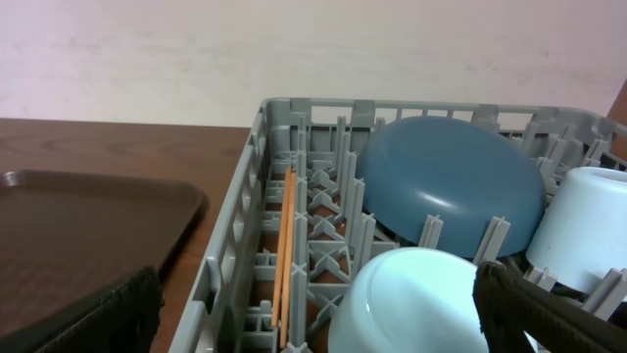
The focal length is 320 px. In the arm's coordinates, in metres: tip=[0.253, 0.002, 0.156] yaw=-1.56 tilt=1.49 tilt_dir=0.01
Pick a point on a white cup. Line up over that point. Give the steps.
White cup: at (578, 246)
Spot straight below the gripper: below the image
Offset right in the image ≈ 0.203 m
Offset up in the image ≈ 0.117 m
Image right, in the arm's axes = (cos(yaw), sin(yaw)) = (cos(-1.56), sin(-1.56)) = (0.011, -1.000)
Image up, in the arm's axes = (-sin(yaw), cos(yaw)) = (1.000, 0.011)
Move = offset right · image right + offset up · image up = 0.203 · (0.011, -1.000) + 0.117 · (1.000, 0.011) = (0.119, -0.202) m
Goal = tip + move = (0.253, 0.002) + (0.119, -0.202) = (0.372, -0.200) m
Length of the move = √(0.119² + (-0.202)²) = 0.234 m
Lined up before moving (within 0.02 m)? 0.234 ≥ 0.02, so no
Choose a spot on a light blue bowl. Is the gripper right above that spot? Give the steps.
Light blue bowl: at (443, 168)
Spot straight below the gripper: below the image
Offset right in the image ≈ 0.125 m
Offset up in the image ≈ 0.198 m
Image right, in the arm's axes = (cos(yaw), sin(yaw)) = (cos(-1.56), sin(-1.56)) = (0.011, -1.000)
Image up, in the arm's axes = (-sin(yaw), cos(yaw)) = (1.000, 0.011)
Move = offset right · image right + offset up · image up = 0.125 · (0.011, -1.000) + 0.198 · (1.000, 0.011) = (0.199, -0.123) m
Goal = tip + move = (0.253, 0.002) + (0.199, -0.123) = (0.452, -0.121) m
Length of the move = √(0.199² + (-0.123)²) = 0.234 m
Lined up (within 0.02 m)? 0.234 ≥ 0.02, so no
